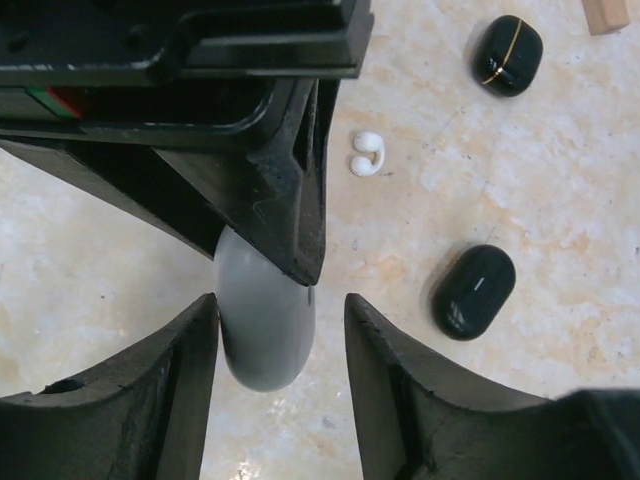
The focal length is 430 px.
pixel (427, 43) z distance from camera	30.5 centimeters
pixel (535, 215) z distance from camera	32.1 centimeters
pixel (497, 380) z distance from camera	29.6 centimeters
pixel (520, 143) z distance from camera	32.4 centimeters
